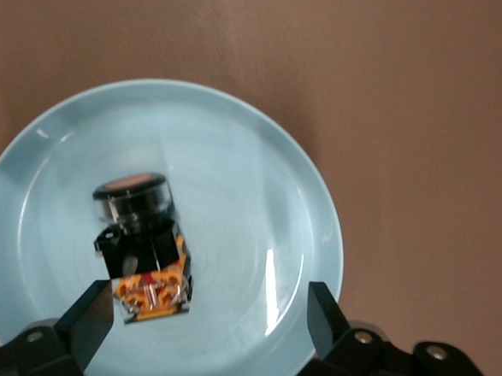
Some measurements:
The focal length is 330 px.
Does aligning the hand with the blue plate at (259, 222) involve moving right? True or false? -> True.
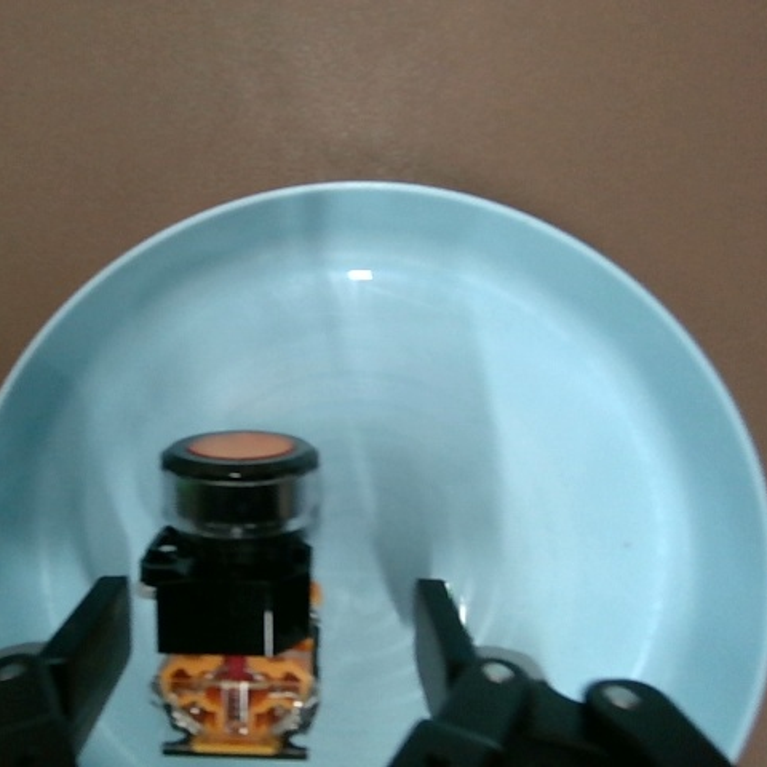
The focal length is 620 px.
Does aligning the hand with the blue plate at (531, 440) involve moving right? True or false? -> True.
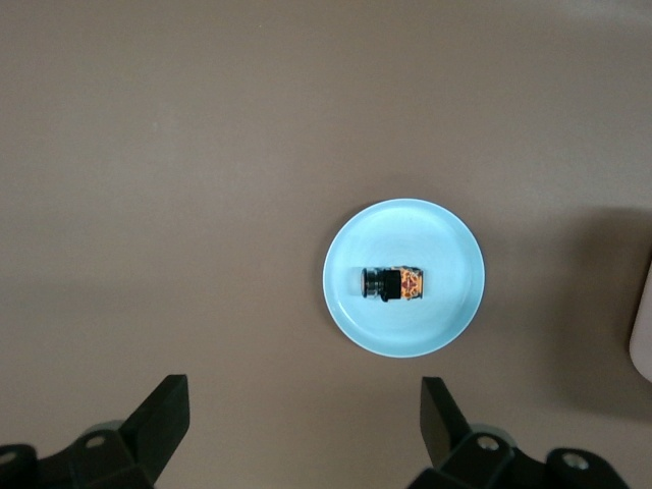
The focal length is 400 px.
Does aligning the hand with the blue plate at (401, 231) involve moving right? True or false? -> True.
